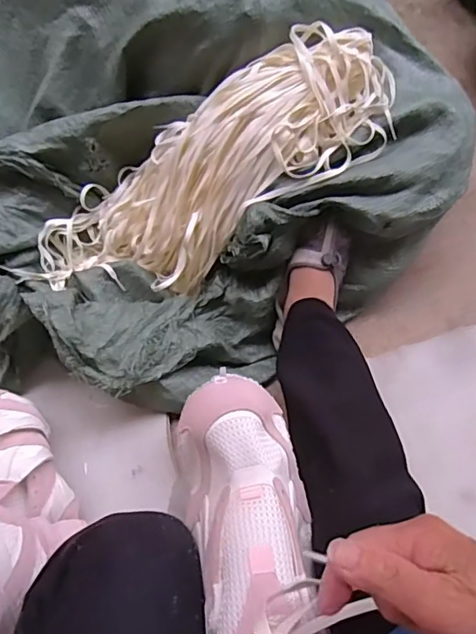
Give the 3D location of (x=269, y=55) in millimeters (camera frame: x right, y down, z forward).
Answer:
(41, -342, 720)

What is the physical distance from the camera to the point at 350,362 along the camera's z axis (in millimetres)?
628

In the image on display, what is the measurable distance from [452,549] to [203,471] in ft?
0.698

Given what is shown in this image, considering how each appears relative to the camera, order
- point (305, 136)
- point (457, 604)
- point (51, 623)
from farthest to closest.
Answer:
point (305, 136) → point (51, 623) → point (457, 604)

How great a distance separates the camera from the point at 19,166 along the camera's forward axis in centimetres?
73.7

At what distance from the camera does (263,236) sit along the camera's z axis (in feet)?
2.320

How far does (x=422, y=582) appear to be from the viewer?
0.828ft

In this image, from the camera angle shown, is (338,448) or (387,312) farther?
(387,312)

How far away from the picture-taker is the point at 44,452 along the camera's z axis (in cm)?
64.0

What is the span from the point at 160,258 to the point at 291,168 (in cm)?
22.6

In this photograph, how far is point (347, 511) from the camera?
1.387 feet

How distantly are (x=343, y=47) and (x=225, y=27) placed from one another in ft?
0.495

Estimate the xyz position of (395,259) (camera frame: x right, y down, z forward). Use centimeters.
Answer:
(22.8, -8.2, 79.5)

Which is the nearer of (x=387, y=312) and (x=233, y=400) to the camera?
(x=233, y=400)

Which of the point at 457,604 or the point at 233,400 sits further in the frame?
the point at 233,400

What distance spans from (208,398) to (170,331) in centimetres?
31.8

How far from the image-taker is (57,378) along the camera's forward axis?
762 millimetres

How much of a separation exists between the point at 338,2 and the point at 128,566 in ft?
2.344

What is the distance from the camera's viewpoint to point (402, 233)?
0.777 meters

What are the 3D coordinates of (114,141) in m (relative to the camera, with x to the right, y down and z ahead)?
(-0.175, -0.246, 0.762)

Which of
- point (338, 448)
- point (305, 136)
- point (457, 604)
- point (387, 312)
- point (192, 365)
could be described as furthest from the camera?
point (387, 312)

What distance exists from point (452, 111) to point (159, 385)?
21.64 inches

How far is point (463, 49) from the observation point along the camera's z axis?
1145mm
